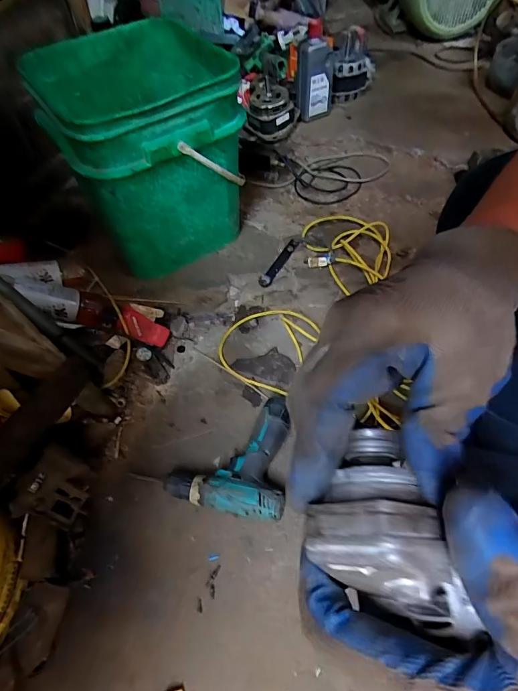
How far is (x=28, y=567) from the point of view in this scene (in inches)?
20.38

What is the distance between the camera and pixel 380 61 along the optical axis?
94.9 centimetres

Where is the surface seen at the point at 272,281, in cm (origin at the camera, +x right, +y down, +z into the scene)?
(2.7, -12.8, 78.0)

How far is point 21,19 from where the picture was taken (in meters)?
0.625

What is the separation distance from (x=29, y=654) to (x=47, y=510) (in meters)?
0.165

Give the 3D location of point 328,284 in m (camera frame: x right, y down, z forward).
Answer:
(0.142, -0.124, 0.795)

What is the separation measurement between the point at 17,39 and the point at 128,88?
21.0cm

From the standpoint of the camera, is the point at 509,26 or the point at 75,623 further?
the point at 509,26

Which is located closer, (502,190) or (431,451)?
(431,451)

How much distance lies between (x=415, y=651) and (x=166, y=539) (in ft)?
1.725

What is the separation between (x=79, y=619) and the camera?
1.683 ft

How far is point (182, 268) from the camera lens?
772 mm

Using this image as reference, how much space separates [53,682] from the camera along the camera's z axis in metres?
0.478

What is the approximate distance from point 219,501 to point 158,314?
0.368m

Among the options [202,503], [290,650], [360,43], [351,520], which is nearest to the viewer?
[351,520]

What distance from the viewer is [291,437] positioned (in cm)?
67.3

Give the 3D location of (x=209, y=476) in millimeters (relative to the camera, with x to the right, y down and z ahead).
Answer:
(-77, 202, 600)

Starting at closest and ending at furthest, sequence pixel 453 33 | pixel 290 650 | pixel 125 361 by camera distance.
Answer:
1. pixel 290 650
2. pixel 125 361
3. pixel 453 33

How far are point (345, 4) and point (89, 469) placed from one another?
1060 millimetres

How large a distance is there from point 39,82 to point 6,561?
649 millimetres

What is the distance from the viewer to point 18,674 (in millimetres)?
472

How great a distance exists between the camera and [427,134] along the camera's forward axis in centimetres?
92.2

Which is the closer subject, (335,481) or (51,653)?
(335,481)
